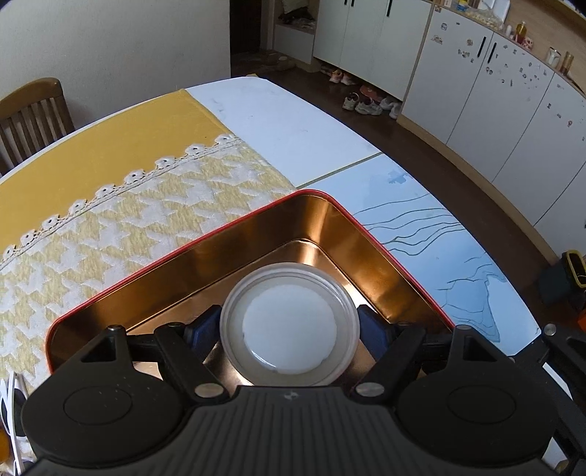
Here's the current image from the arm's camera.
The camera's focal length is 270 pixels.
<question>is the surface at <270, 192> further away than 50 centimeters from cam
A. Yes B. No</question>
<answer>B. No</answer>
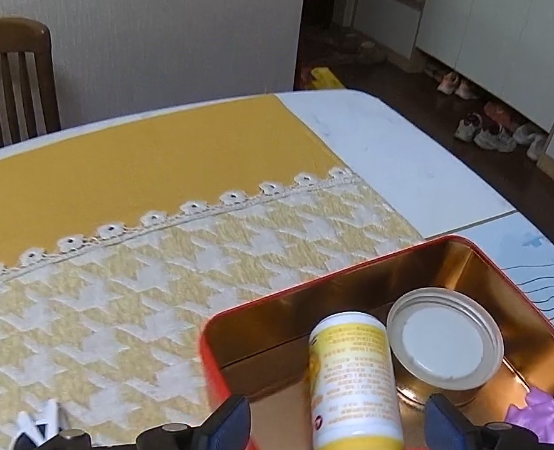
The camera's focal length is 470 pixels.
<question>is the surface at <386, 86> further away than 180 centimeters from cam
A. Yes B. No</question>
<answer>A. Yes</answer>
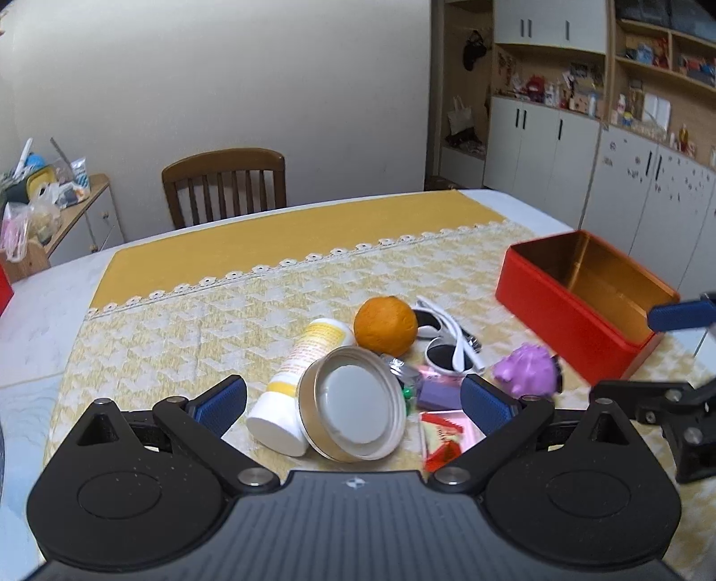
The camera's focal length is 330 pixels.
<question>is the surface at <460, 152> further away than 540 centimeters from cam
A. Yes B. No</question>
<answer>B. No</answer>
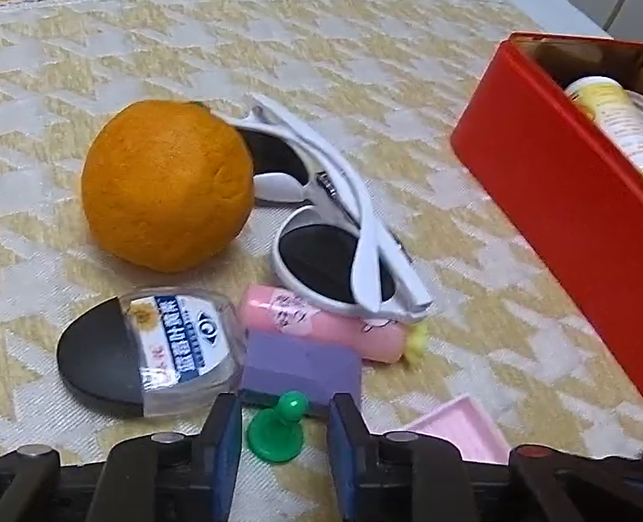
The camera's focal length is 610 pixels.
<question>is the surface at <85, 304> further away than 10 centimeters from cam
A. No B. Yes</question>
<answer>B. Yes</answer>
